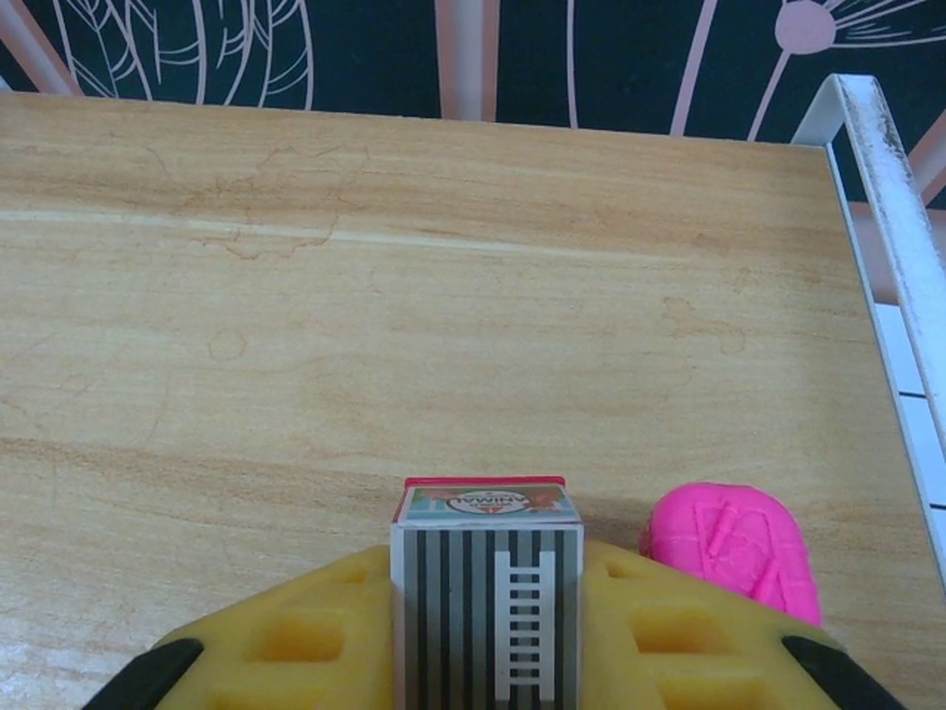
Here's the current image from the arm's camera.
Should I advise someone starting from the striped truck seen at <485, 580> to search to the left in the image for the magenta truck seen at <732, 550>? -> no
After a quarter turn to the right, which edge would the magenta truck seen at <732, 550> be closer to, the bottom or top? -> bottom
